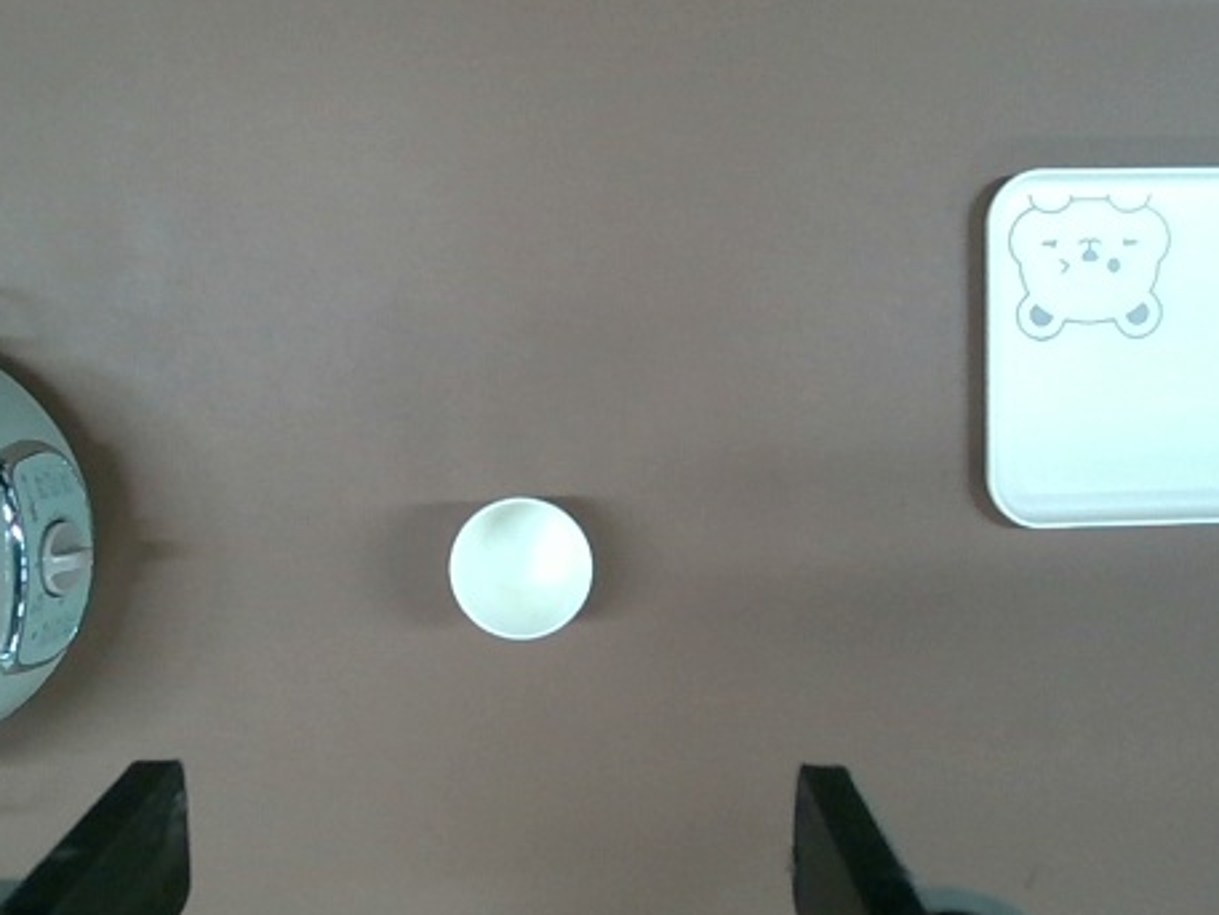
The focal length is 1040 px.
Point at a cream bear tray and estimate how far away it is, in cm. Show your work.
Location: (1196, 324)
Endpoints: (1192, 168), (1195, 520)
Size in pixels = sqrt((1195 - 1192)^2 + (520 - 168)^2) = 352 px
Real size: about 22.1 cm
Depth = focal length * real size / size in pixels = 1040 * 22.1 / 352 = 65.3 cm
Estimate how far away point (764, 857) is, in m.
0.654
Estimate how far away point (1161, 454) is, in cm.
64.8
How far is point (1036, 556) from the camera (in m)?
0.652
